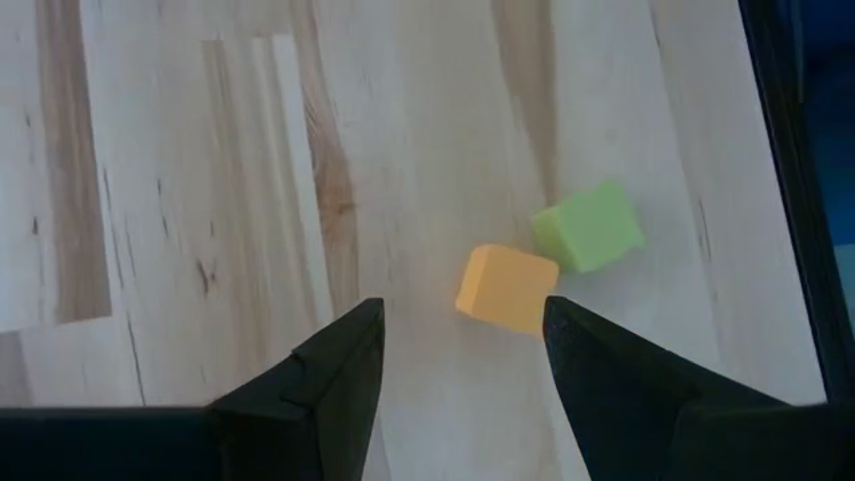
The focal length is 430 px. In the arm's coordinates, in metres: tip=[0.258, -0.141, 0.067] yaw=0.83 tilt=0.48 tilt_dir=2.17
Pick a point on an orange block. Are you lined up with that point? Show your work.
Orange block: pixel (505, 289)
Where the gripper would land: (432, 310)
Error right in the image ≈ 0.025 m
Error up in the image ≈ 0.008 m
Image right, in the arm's axes = (cos(yaw), sin(yaw)) = (cos(0.83), sin(0.83)) = (0.675, 0.738)
Image up, in the arm's axes = (-sin(yaw), cos(yaw)) = (-0.738, 0.675)
Move = error right × image right + error up × image up = 0.025 × (0.675, 0.738) + 0.008 × (-0.738, 0.675) = (0.011, 0.024) m
Goal = tip + move = (0.258, -0.141) + (0.011, 0.024) = (0.269, -0.117) m
Length of the move = √(0.011² + 0.024²) = 0.026 m
Lined up (within 0.02 m)? 0.026 ≥ 0.02, so no
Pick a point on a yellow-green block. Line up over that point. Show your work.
Yellow-green block: pixel (587, 223)
Where the gripper would land: (432, 310)
Error right in the image ≈ 0.057 m
Error up in the image ≈ 0.034 m
Image right, in the arm's axes = (cos(yaw), sin(yaw)) = (cos(0.83), sin(0.83)) = (0.675, 0.738)
Image up, in the arm's axes = (-sin(yaw), cos(yaw)) = (-0.738, 0.675)
Move = error right × image right + error up × image up = 0.057 × (0.675, 0.738) + 0.034 × (-0.738, 0.675) = (0.013, 0.065) m
Goal = tip + move = (0.258, -0.141) + (0.013, 0.065) = (0.271, -0.076) m
Length of the move = √(0.013² + 0.065²) = 0.066 m
Lined up to begin with (within 0.02 m)? 0.066 ≥ 0.02, so no
